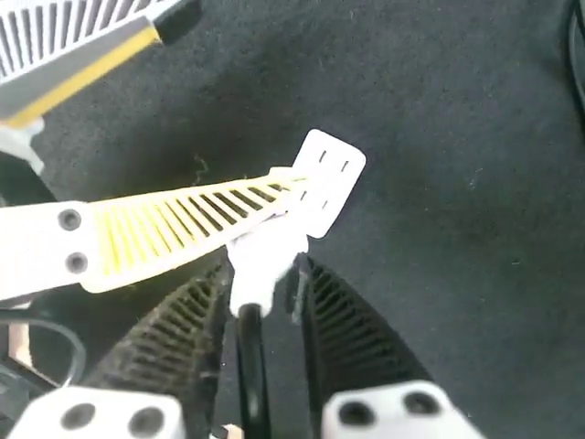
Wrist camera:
Measured in 3D, the distance from the spot at pixel (281, 338) to the spot at pixel (385, 331) is 17.1 cm.
The additional distance from the camera to the spot at pixel (537, 21), beyond the spot at pixel (409, 404), is 12.3 cm.
The spot at pixel (281, 338) appears at a camera distance of 25.9 cm.
The spot at pixel (140, 103) sits 21.4 cm from the camera.
Of the spot at pixel (104, 122) and the spot at pixel (385, 331), the more remote from the camera is the spot at pixel (104, 122).
The spot at pixel (411, 63) is at a depth of 20.7 cm.
